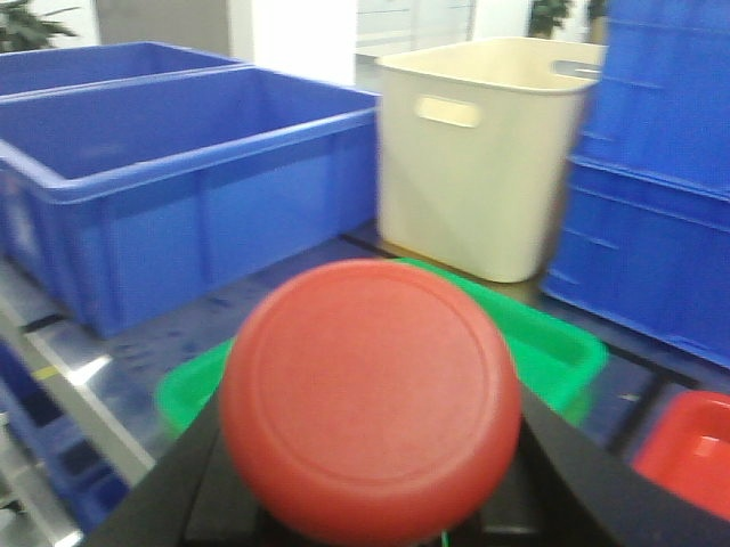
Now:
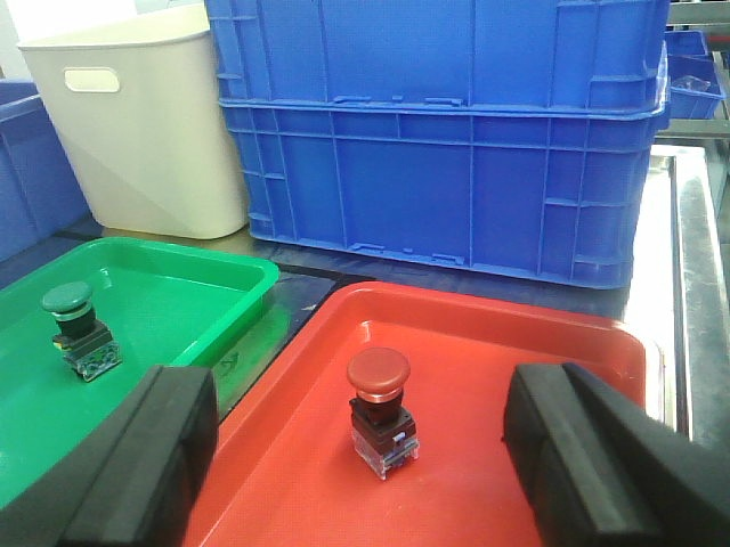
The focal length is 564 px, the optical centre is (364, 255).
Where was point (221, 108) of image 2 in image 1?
[571, 165]
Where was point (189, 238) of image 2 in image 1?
[475, 276]
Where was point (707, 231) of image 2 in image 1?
out of view
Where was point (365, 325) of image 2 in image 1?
[710, 441]
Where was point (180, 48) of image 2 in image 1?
[556, 100]
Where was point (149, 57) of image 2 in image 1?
[522, 104]
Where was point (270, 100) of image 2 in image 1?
[637, 170]
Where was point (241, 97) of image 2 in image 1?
[601, 159]
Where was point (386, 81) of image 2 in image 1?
out of view
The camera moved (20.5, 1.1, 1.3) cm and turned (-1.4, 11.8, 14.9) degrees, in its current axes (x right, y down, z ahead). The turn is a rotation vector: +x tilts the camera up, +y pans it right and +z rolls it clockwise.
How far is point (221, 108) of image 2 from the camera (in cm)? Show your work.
In image 1: (571, 165)
Lens distortion: small
With the camera's turn undone = (571, 165) rotated by (1.4, -11.8, -14.9) degrees = (419, 122)
Disparity in x = 419 - 221 = 198 px
Pixels from centre = 419 - 364 = 55 px
Depth = (focal length * move right - pixels from centre * move ahead) / disparity = (564 * 20.5 - 55 * 1.3) / 198 = (11562 - 71.5) / 198 = 11490.5 / 198 = 58.0 cm
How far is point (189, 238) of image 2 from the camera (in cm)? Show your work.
In image 1: (475, 276)
Lens distortion: small
With the camera's turn undone = (475, 276) rotated by (1.4, -11.8, -14.9) degrees = (359, 248)
Disparity in x = 359 - 189 = 170 px
Pixels from centre = 359 - 364 = -5 px
Depth = (focal length * move right - pixels from centre * move ahead) / disparity = (564 * 20.5 - (-5) * 1.3) / 170 = (11562 - (-6.5)) / 170 = 11568.5 / 170 = 68.0 cm
